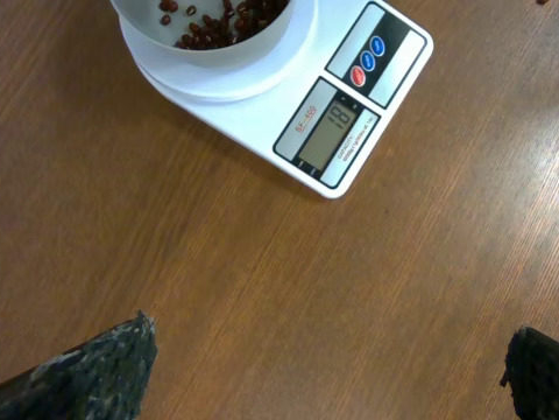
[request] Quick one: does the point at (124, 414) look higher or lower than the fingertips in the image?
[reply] lower
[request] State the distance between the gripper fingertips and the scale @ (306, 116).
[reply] about 213 millimetres
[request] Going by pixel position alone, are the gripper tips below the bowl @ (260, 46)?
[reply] yes
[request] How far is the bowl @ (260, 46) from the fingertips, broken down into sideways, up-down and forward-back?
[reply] 47 millimetres to the left, 61 millimetres up and 185 millimetres forward
